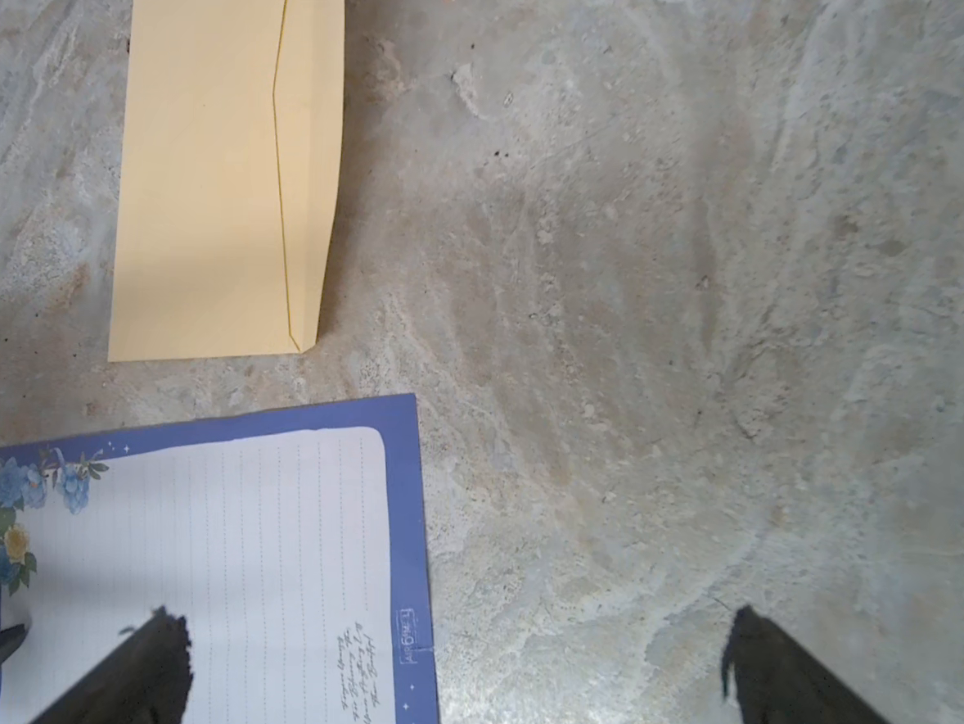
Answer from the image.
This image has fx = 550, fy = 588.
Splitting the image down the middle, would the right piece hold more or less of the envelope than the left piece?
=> Less.
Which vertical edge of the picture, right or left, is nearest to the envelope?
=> Left.
